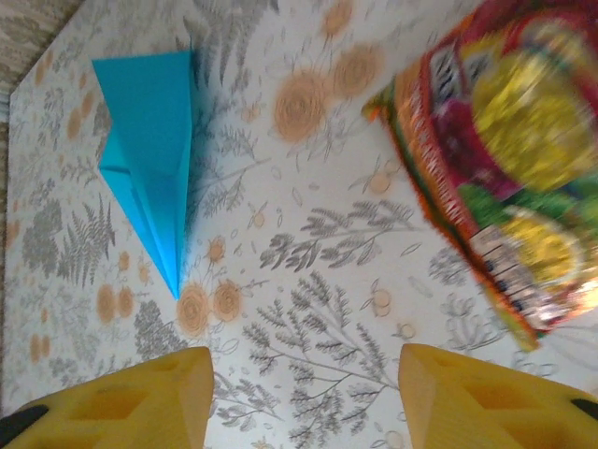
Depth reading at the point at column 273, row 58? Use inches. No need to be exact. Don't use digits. ten inches
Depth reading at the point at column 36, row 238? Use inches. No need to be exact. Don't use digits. twenty inches
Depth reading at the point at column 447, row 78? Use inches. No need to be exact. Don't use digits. six inches
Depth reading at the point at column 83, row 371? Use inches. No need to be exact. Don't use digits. sixteen inches
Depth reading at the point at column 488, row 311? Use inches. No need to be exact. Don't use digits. six inches
